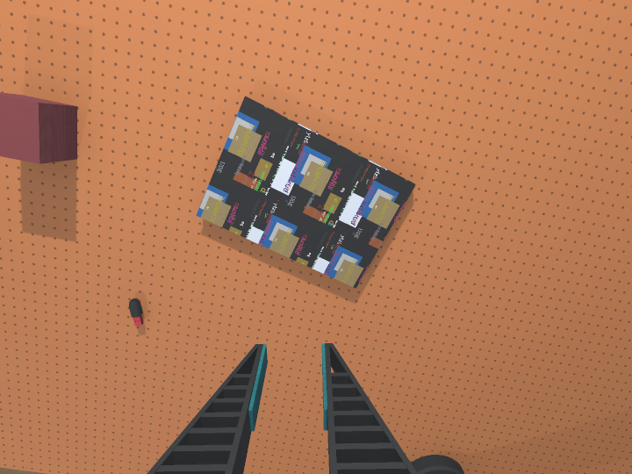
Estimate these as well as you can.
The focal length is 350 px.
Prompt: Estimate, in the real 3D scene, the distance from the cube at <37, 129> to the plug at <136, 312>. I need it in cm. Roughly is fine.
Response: approximately 21 cm

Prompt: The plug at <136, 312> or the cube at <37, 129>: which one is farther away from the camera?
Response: the plug

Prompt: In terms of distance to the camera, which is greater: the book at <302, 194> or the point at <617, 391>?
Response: the point at <617, 391>

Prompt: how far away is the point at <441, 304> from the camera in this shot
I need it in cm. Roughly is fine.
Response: approximately 42 cm

